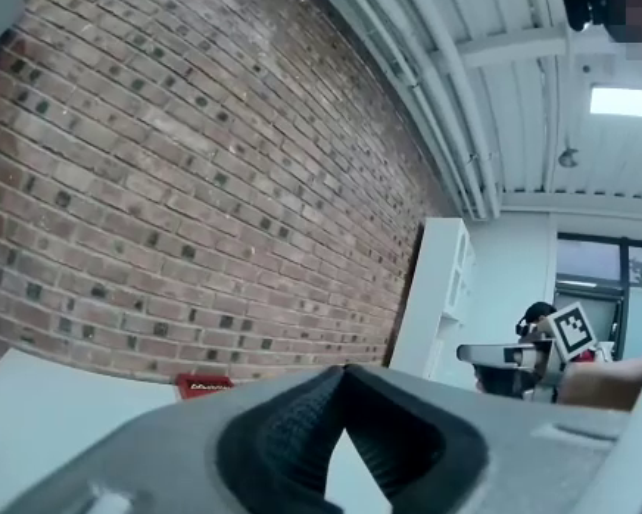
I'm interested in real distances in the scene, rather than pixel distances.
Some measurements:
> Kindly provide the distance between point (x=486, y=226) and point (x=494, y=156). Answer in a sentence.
In the real scene, point (x=486, y=226) and point (x=494, y=156) are separated by 2.7 feet, point to point.
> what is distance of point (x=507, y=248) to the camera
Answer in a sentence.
The distance between the lens and point (x=507, y=248) is 6.5 feet.
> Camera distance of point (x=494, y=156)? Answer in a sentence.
Seen from the camera, point (x=494, y=156) lies at a depth of 5.7 feet.
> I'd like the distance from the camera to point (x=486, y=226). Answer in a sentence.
Point (x=486, y=226) appears at a camera distance of 7.2 feet.
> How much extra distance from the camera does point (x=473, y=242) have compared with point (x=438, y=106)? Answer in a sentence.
The camera's distance to point (x=473, y=242) is greater than its distance to point (x=438, y=106) by 3.0 feet.
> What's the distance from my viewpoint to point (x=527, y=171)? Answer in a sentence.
Along the camera's viewing axis, point (x=527, y=171) is 5.6 feet out.
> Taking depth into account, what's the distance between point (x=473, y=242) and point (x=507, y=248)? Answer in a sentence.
Taking depth into account, point (x=473, y=242) and point (x=507, y=248) are 1.3 feet apart.
